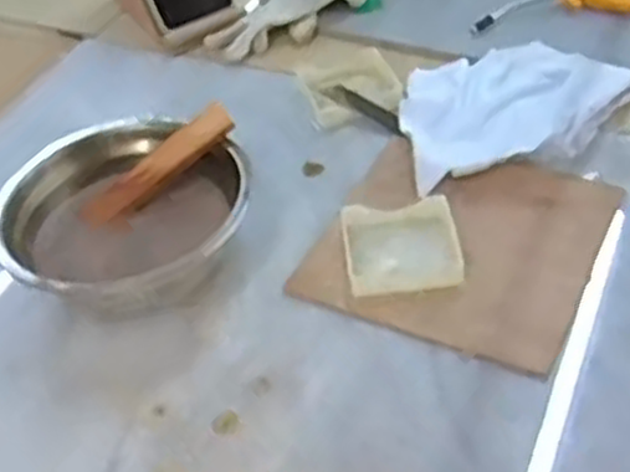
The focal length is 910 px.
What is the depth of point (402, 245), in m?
0.605
